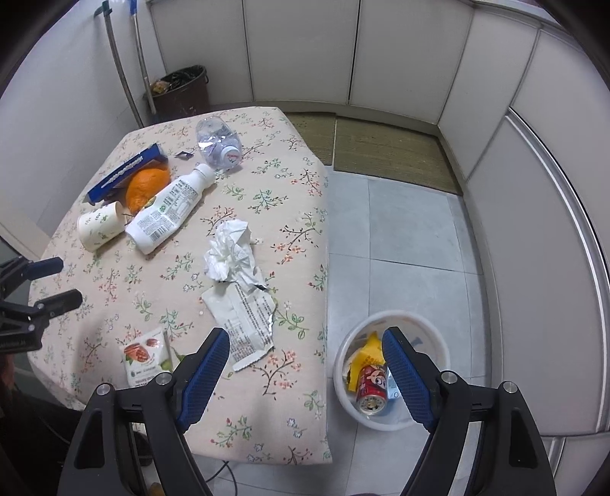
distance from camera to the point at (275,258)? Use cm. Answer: 28.1 centimetres.
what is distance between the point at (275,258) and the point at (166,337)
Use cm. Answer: 16.3 centimetres.
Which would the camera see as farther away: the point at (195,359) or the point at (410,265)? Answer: The point at (410,265).
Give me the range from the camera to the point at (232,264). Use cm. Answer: 24.4 centimetres.
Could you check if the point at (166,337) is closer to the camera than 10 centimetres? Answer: No.
